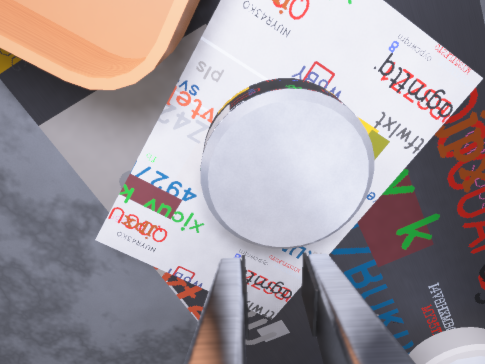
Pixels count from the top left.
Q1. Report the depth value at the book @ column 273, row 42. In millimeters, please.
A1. About 190 millimeters.

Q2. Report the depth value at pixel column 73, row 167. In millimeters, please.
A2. About 237 millimeters.

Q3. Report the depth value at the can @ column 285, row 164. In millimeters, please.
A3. About 179 millimeters.

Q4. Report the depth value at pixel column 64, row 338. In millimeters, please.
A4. About 303 millimeters.

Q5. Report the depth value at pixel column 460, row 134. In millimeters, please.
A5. About 236 millimeters.

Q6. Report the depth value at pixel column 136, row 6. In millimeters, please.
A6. About 198 millimeters.

